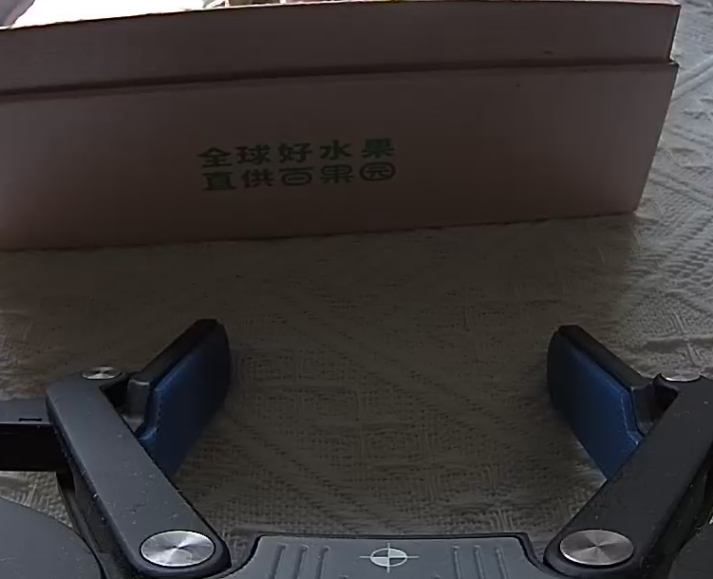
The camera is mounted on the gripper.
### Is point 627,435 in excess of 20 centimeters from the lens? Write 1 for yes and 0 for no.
0

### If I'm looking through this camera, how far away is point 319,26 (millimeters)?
About 150 millimeters.

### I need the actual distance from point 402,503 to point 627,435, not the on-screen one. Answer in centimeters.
About 5.0 centimeters.

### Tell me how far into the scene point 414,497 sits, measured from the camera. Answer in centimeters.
About 14.1 centimeters.

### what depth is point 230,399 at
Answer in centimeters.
About 15.6 centimeters.

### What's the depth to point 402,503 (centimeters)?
About 13.9 centimeters.

